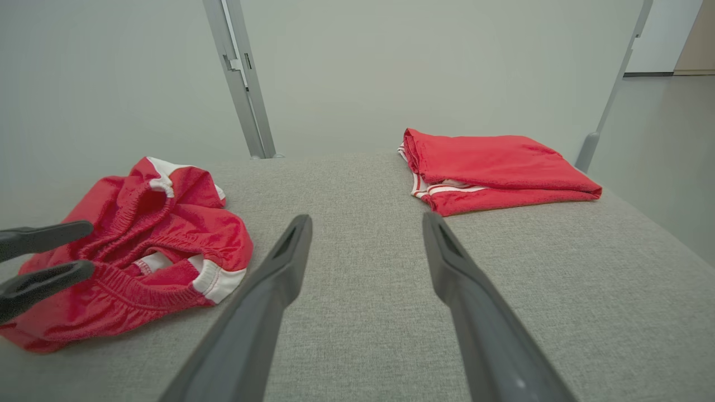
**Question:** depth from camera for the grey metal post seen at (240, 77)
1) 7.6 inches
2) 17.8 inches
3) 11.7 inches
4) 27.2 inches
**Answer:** 4

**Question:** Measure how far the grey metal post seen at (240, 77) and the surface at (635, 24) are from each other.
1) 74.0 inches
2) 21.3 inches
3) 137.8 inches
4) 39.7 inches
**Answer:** 4

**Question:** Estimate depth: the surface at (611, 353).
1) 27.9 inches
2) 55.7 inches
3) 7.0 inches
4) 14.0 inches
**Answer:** 3

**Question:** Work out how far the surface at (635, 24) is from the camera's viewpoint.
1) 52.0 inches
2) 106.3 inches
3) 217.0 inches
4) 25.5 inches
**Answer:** 4

